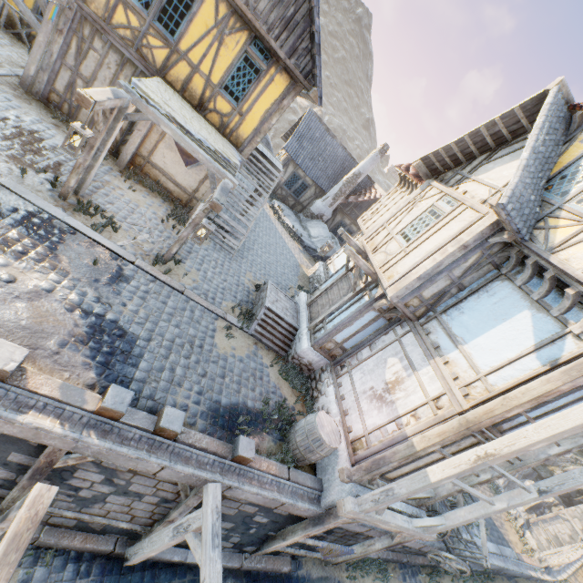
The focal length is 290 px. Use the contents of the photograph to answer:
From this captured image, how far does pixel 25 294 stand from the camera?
17.0 ft

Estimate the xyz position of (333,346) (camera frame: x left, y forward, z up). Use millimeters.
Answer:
(-1369, 9422, -1781)

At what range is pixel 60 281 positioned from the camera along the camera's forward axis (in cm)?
580

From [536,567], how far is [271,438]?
16587mm

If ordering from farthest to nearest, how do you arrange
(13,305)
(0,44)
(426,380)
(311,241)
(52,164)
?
(311,241) > (0,44) > (52,164) > (426,380) > (13,305)

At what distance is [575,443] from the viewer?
638 cm

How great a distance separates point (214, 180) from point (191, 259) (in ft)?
9.46

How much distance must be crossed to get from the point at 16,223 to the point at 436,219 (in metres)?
9.97

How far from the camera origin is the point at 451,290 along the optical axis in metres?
7.55

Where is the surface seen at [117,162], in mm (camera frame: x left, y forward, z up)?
(5802, 9695, 4287)

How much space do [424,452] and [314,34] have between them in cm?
1060

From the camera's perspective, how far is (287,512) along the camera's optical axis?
7.02m

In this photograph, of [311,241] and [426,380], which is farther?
[311,241]

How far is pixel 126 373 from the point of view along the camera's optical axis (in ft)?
18.3

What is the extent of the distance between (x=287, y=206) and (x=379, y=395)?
1764 cm

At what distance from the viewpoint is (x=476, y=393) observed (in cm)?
600

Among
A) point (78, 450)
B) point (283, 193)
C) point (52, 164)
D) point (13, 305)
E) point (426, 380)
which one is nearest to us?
point (78, 450)

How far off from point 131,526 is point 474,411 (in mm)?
7364

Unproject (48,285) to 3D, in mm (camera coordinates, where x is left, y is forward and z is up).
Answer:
(4646, 5578, 113)

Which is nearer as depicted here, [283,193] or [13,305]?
[13,305]

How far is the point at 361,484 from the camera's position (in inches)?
269

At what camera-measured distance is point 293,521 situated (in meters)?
7.29

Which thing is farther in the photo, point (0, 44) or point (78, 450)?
point (0, 44)
